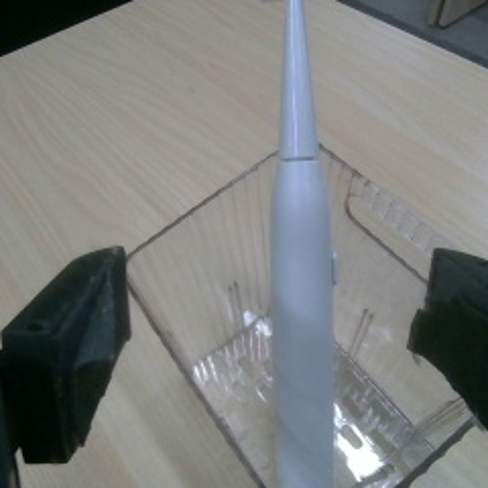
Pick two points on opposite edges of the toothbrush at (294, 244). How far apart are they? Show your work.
Real span ≈ 2.2 cm
Edge pixels: (271, 244), (330, 244)
Span in the image = 330 − 271 = 59 px
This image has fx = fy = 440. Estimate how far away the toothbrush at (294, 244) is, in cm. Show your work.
Distance from the camera = focal length × real span / span in the image = 440 × 2.2 / 59 = 16.4 cm
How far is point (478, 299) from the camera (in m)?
0.081
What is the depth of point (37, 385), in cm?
6.6
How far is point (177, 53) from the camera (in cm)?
43.6
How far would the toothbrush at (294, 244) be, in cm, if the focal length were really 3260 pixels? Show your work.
Distance from the camera = focal length × real span / span in the image = 3260 × 2.2 / 59 = 121.6 cm
